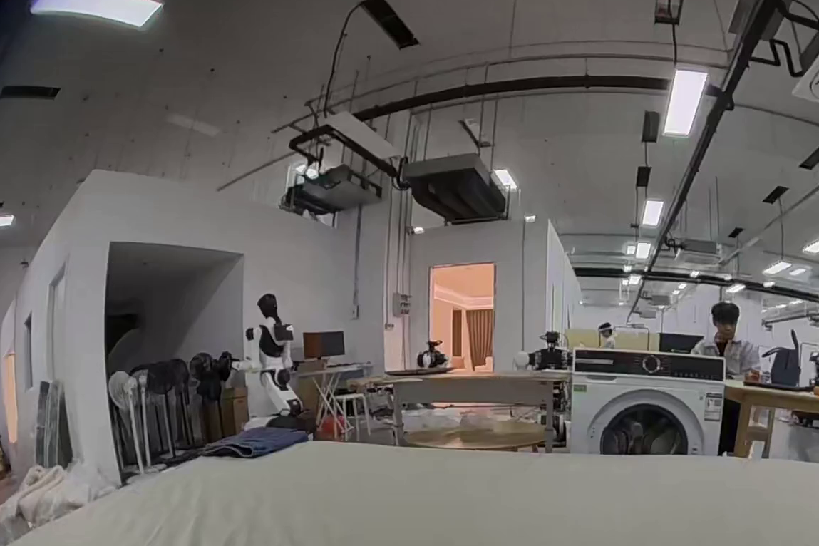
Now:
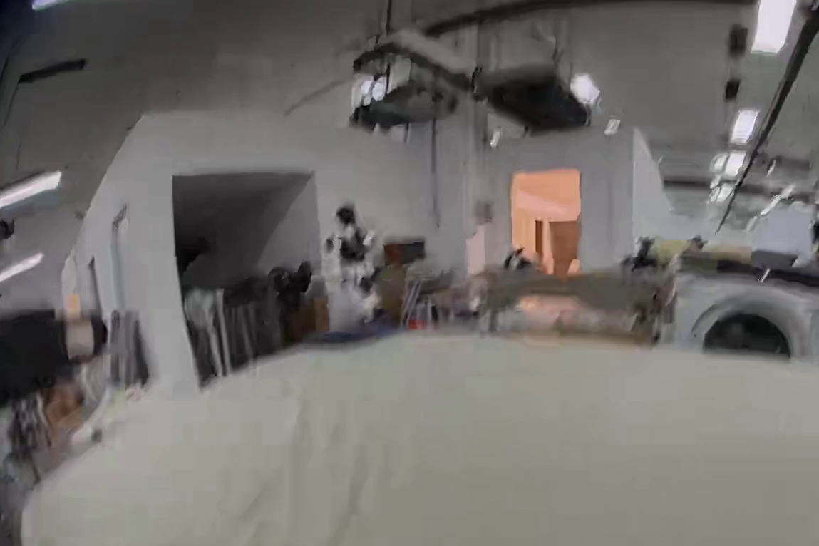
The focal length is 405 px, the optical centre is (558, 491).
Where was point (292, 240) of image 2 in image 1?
[217, 324]
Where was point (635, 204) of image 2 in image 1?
[547, 294]
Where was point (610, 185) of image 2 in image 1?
[524, 278]
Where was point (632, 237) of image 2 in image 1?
[543, 327]
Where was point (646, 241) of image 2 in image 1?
[553, 335]
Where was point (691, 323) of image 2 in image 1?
[588, 421]
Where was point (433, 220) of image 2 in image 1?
[352, 311]
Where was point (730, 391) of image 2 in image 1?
[608, 500]
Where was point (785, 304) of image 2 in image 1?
[681, 394]
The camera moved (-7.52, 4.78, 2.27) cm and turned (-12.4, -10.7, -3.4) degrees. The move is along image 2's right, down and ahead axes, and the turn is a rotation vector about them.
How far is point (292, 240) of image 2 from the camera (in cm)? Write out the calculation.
In image 1: (217, 324)
Lens distortion: too large to triangulate
Estimated depth ≈ 383.8 cm
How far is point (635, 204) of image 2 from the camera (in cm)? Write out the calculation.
In image 1: (547, 294)
Lens distortion: too large to triangulate
Estimated depth ≈ 525.5 cm
